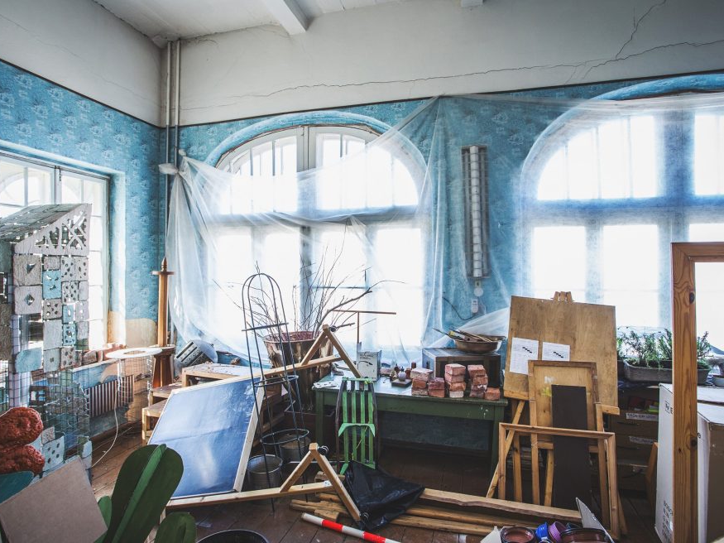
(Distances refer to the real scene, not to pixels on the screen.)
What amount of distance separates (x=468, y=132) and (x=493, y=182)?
0.45 metres

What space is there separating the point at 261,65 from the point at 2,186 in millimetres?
2287

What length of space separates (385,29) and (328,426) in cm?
325

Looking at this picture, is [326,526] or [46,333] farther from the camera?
[326,526]

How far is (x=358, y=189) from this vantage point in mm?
3469

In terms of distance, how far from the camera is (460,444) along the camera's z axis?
3319 millimetres

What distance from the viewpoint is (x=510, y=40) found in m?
3.31

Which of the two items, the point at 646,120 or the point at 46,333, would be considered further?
the point at 646,120

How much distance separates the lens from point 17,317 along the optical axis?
1525mm

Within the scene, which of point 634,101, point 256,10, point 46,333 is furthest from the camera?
point 256,10

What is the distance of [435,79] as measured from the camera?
11.4 ft

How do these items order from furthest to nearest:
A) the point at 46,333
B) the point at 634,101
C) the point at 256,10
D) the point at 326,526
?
the point at 256,10 > the point at 634,101 > the point at 326,526 > the point at 46,333

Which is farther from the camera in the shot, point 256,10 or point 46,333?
point 256,10

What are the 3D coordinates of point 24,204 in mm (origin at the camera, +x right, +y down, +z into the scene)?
(-2553, -505, 3228)

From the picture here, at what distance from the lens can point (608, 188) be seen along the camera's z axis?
3086 millimetres

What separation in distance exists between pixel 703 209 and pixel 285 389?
337cm

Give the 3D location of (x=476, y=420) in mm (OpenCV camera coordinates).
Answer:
(875, 1136, 3248)

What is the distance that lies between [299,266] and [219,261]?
759 mm

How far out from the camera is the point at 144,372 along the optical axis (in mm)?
3833

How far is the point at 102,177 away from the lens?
3.84 m

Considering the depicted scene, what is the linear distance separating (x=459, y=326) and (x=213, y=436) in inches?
75.4

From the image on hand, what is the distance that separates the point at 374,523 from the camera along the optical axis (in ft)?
7.68

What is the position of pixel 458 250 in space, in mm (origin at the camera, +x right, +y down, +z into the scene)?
(763, -167, 3342)
